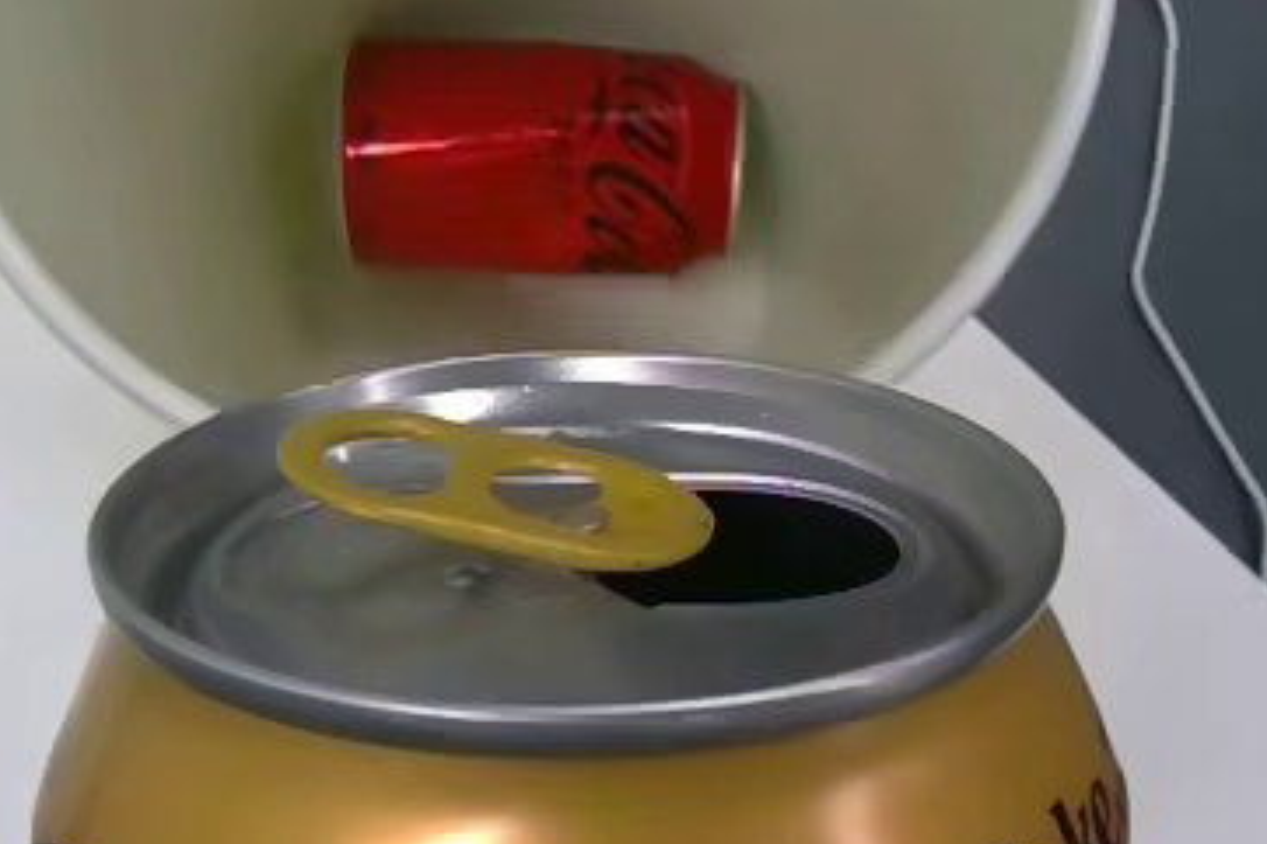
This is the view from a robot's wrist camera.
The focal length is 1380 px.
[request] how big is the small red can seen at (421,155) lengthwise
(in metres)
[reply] 0.115 metres
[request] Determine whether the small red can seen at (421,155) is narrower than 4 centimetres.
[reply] No
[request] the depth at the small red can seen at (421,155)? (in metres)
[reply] 0.395 metres
